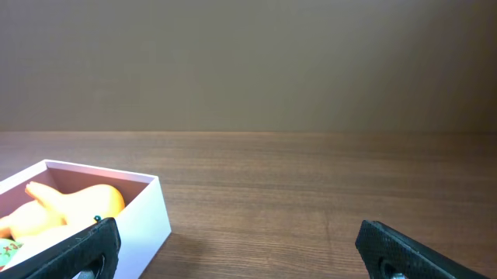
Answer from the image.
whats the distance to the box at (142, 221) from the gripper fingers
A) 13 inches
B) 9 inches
B) 9 inches
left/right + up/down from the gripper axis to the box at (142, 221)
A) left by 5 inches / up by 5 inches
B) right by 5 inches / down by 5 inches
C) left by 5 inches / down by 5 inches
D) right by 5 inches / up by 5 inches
C) left by 5 inches / down by 5 inches
